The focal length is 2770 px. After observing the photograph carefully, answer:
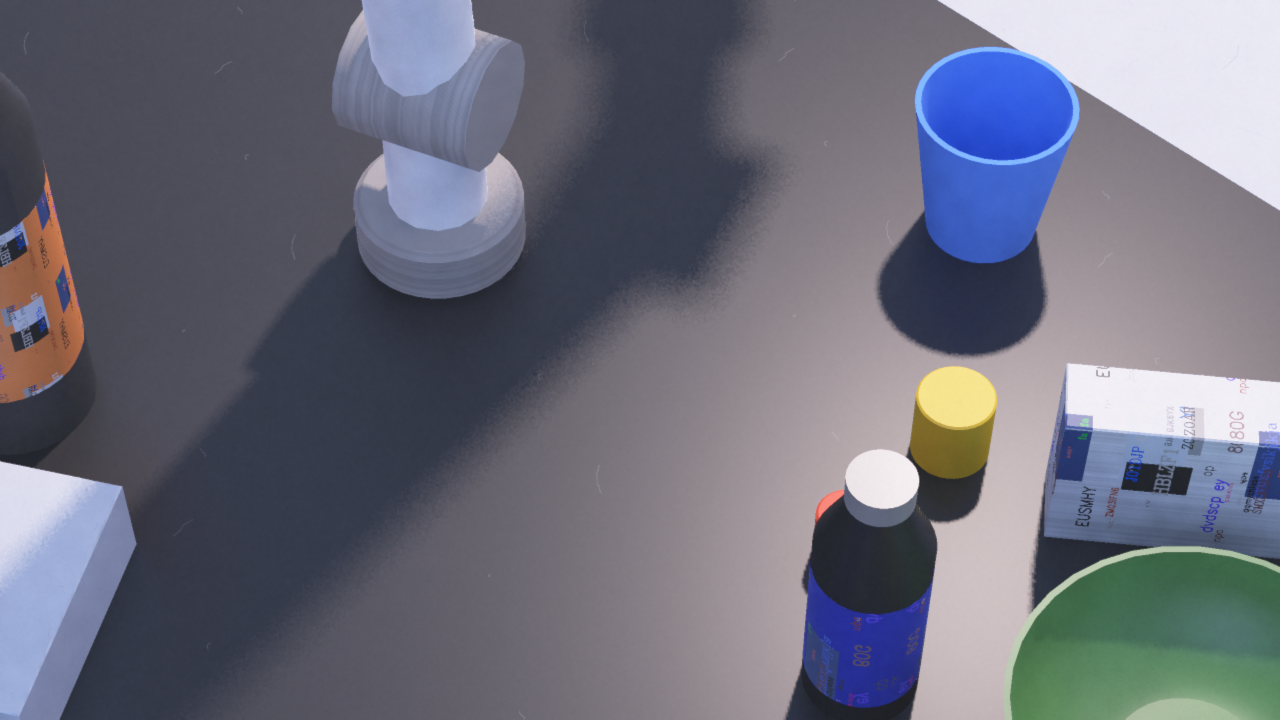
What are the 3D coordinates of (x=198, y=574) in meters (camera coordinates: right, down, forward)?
(-0.205, 0.099, 1.285)

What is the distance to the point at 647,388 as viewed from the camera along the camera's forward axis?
1.354m

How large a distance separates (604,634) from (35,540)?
0.259 metres

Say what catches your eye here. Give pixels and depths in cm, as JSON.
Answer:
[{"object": "cup", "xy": [992, 125], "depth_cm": 141.0}, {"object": "bottle", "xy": [869, 593], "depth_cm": 115.3}]

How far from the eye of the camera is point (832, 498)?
1.277 m

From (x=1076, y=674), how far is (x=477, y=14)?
51.9 centimetres

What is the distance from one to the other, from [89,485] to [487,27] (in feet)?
1.264

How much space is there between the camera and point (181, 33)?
1.509 metres

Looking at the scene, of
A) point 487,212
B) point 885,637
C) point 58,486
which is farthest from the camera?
point 487,212

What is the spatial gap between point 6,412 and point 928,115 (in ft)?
1.548

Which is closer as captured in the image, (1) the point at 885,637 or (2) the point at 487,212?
(1) the point at 885,637

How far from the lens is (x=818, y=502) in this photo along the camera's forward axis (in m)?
1.311

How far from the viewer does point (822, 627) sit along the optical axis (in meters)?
1.191

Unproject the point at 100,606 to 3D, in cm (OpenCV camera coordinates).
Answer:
(-24.5, 11.2, 126.1)

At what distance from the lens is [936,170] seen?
1359mm

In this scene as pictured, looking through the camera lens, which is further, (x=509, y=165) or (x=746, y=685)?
(x=509, y=165)

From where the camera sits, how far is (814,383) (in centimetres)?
135.6

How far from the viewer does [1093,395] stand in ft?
4.078
